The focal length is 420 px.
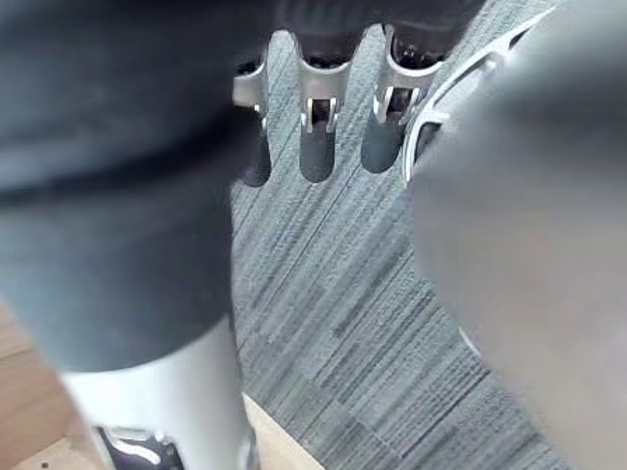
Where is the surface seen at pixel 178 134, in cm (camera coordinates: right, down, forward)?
(-1.4, -1.0, 4.3)

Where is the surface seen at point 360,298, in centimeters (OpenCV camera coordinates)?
(7.1, 9.7, 64.8)

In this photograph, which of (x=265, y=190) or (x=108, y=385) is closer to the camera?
(x=108, y=385)

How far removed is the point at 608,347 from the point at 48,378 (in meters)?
0.716

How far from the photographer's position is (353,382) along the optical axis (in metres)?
0.662

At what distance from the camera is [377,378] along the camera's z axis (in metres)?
0.648

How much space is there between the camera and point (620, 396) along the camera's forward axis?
0.153m

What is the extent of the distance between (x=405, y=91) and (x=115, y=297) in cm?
11.4

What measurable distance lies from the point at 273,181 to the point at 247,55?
641 millimetres

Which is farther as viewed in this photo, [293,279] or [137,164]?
[293,279]

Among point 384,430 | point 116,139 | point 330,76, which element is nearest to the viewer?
point 116,139

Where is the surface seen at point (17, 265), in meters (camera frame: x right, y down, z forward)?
(-0.029, 0.003, 0.039)

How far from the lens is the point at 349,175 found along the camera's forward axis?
0.638 metres

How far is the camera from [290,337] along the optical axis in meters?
0.697

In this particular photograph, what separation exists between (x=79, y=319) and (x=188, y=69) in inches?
1.09

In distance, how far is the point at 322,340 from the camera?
2.216 ft

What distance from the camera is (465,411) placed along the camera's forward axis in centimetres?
60.3

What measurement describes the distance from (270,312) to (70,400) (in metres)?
0.391

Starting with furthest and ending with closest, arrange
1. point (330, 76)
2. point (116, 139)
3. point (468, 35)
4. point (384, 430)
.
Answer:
point (384, 430) > point (468, 35) > point (330, 76) > point (116, 139)

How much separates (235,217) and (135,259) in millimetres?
686

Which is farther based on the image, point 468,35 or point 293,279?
point 293,279

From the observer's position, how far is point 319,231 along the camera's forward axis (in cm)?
66.3

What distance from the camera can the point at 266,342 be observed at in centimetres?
71.5
